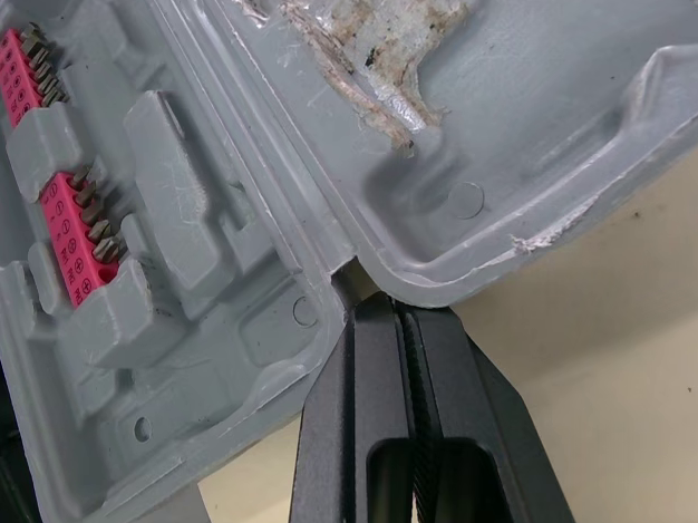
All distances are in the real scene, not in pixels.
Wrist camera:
The distance separating the point at x=182, y=358 and the point at x=663, y=258 is roughly 12.3 centimeters.
The point at x=331, y=360 appears at a camera distance of 7.4 centimeters.
The estimated depth of the point at x=527, y=215 from the camera is 7.9 centimeters.
Along the camera's viewing axis, the point at x=182, y=358 is 12.8 centimeters out.
As far as I can tell, the point at x=364, y=344 is 7.4 centimeters from the camera.
A straight line from the point at x=527, y=215 to the point at x=593, y=445 would be 5.1 centimeters long.
A string stretched from the point at x=331, y=360 to the point at x=364, y=344 would measure 0.6 centimeters.
